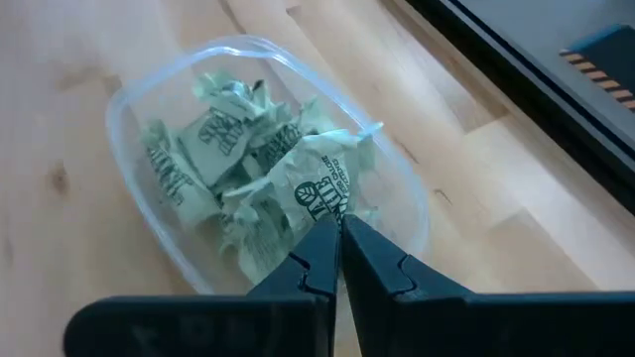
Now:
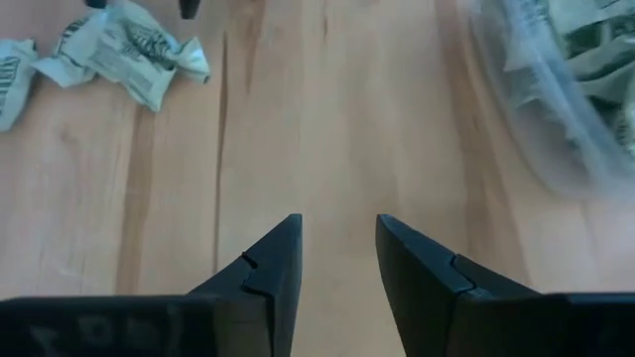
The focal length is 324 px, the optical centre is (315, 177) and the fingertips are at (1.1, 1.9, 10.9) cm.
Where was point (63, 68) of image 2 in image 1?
out of view
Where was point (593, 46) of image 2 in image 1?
[247, 180]
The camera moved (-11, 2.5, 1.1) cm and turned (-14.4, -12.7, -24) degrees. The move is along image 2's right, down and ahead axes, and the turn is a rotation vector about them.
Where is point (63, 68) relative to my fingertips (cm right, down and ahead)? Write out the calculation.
Same point in image 1: out of view, so can't triangulate
Estimated depth: about 15.9 cm
Right of the camera = (x - centre x) * depth / focal length = (63 - 315) * 15.9 / 324 = -12.4 cm
Down from the camera = (y - centre y) * depth / focal length = (68 - 177) * 15.9 / 324 = -5.3 cm
From the fingertips = (right, down, depth) - fingertips = (-12.4, -5.3, 15.9) - (1.1, 1.9, 10.9) = (-13.5, -7.2, 5.0) cm
Is that point where the fingertips would close? no
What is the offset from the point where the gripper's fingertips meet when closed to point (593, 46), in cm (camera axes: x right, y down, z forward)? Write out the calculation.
Same point in image 1: (247, 180)
Lens distortion: small
Corrected for the turn = (247, 180) rotated by (14.4, 12.7, 24) degrees = (339, 86)
Disparity in x = 339 - 593 = -254 px
Pixels from centre = 339 - 315 = 24 px
Depth = (focal length * move right - pixels from centre * move ahead) / disparity = (324 * (-11) - 24 * 1.1) / (-254) = (-3564 - 26.4) / (-254) = -3590.4 / (-254) = 14.1 cm
Right of the camera: about 12.3 cm
Down from the camera: about -5.8 cm
From the fingertips = (right, down, depth) - fingertips = (12.3, -5.8, 14.1) - (1.1, 1.9, 10.9) = (11.2, -7.7, 3.2) cm
Is that point where the fingertips would close? no
